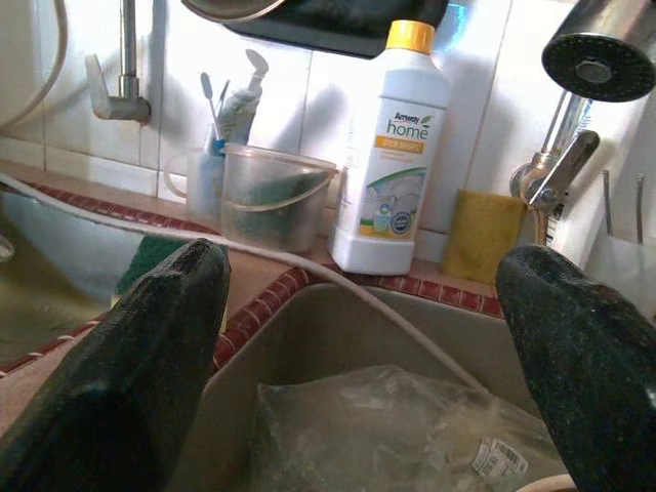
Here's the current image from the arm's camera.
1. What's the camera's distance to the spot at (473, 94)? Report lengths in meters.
0.417 m
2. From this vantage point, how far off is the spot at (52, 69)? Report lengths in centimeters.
51.0 cm
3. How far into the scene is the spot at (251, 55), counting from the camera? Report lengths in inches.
15.4 in
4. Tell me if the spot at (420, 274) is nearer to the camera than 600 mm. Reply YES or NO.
YES
